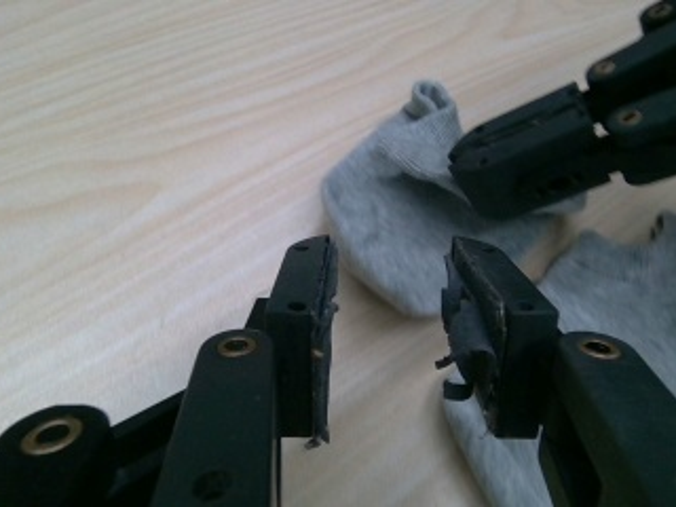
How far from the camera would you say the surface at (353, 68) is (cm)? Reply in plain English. Its depth is about 22.0 cm.
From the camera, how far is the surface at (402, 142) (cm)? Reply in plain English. Close to 13.7 cm.
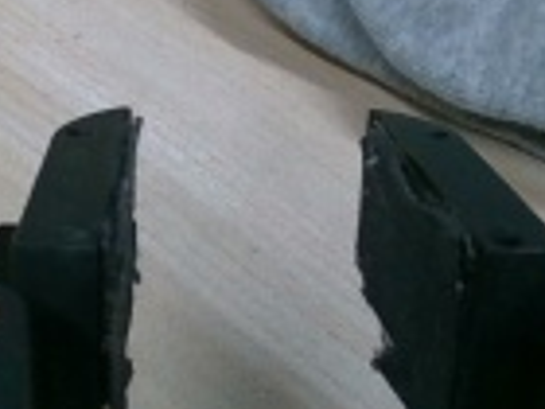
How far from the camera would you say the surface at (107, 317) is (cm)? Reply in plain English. Its depth is about 7.5 cm.
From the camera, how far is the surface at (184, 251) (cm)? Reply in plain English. Close to 14.1 cm.
